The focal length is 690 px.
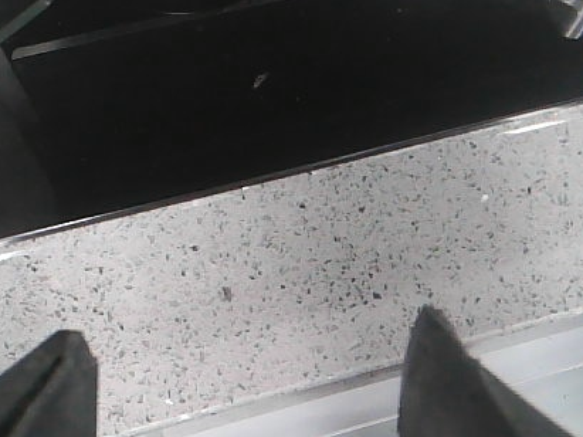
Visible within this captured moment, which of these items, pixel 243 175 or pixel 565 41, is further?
pixel 565 41

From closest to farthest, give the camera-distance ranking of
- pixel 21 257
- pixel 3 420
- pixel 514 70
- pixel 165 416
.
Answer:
pixel 3 420 → pixel 165 416 → pixel 21 257 → pixel 514 70

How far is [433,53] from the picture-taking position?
12.43 inches

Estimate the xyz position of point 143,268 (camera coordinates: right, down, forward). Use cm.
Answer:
(-5.9, 2.0, 27.4)

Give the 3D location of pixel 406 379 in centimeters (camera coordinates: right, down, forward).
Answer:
(2.0, 2.8, 12.4)

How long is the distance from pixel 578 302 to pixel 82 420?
219 mm

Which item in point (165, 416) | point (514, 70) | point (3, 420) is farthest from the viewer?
point (514, 70)

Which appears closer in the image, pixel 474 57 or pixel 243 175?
pixel 243 175

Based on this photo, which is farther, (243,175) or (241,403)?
(243,175)

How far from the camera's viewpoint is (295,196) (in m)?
0.289

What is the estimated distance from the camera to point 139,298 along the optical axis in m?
0.269

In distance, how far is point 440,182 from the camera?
29.3 centimetres

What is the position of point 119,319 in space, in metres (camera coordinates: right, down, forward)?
(-0.066, 0.039, 0.266)

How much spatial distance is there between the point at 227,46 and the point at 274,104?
37mm

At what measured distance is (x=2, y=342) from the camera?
261 millimetres

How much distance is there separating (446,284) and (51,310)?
0.505 ft

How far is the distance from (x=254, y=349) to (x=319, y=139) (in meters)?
0.093

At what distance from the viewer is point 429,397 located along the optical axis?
0.367ft

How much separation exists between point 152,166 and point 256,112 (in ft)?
0.165

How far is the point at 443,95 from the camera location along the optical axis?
1.006 ft

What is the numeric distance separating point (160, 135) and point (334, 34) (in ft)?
0.302

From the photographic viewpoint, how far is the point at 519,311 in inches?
10.71

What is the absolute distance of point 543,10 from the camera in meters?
0.326
